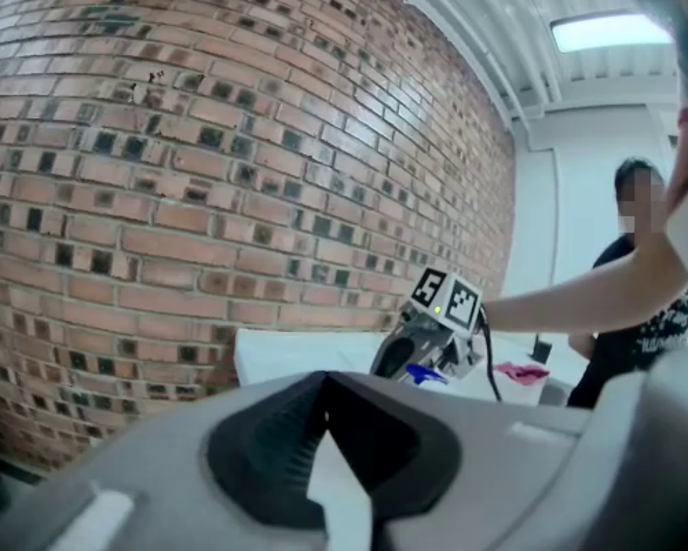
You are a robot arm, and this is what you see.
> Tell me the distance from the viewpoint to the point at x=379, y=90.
0.530 m
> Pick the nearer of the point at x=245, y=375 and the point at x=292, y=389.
The point at x=292, y=389
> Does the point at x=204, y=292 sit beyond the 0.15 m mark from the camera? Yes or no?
Yes
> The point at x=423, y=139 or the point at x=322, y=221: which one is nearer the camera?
The point at x=322, y=221
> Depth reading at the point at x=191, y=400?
0.391 m
